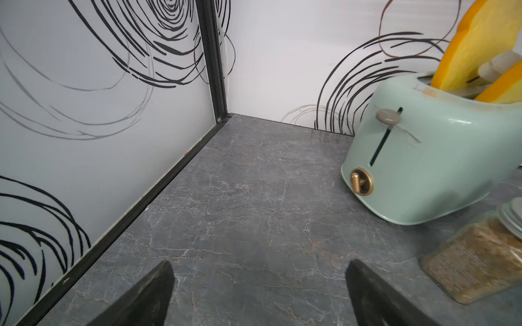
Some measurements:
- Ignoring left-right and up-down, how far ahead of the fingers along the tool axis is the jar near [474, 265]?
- 53 mm.
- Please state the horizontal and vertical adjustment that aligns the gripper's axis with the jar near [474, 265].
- Right: 208 mm / down: 73 mm.
